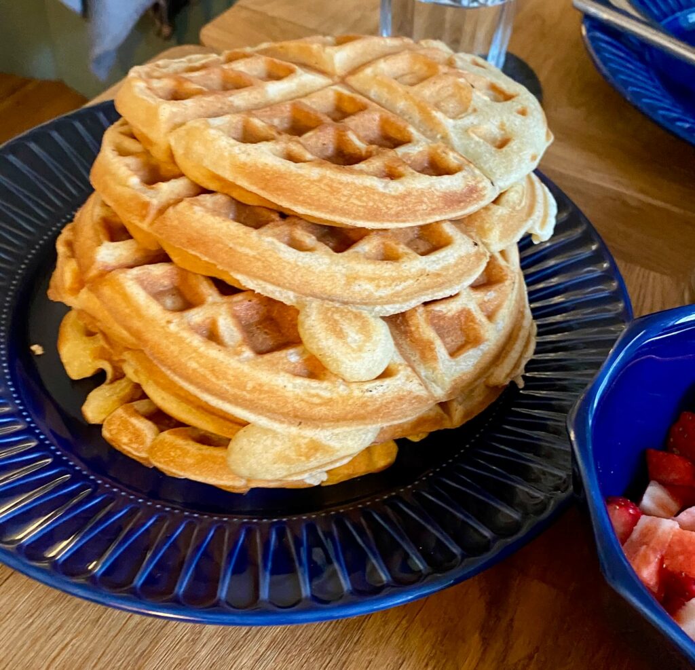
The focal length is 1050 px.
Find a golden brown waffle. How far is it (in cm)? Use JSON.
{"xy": [278, 342], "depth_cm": 41.5}
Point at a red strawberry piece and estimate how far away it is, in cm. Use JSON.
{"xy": [649, 549], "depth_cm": 36.2}
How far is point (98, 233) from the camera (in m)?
0.433
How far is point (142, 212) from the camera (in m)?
0.407
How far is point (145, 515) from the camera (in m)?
0.398
